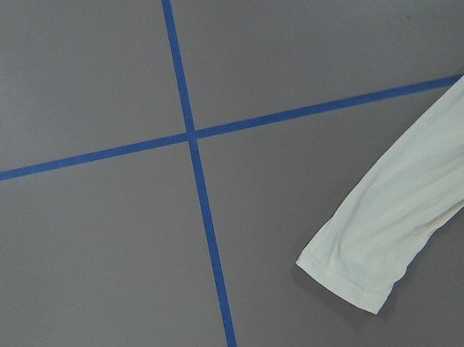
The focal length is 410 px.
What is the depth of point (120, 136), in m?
0.470
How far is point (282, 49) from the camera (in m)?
0.459
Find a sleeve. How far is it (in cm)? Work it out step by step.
Position in the image: (412, 190)
Endpoints: (374, 164), (445, 221)
Size in the image = √((445 − 374)² + (221 − 164)²) = 91 px
Physical size ≈ 9.3 cm
Distance = focal length × physical size ÷ size in the image = 410 × 9.3 ÷ 91 = 41.9 cm
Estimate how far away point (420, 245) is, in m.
0.425
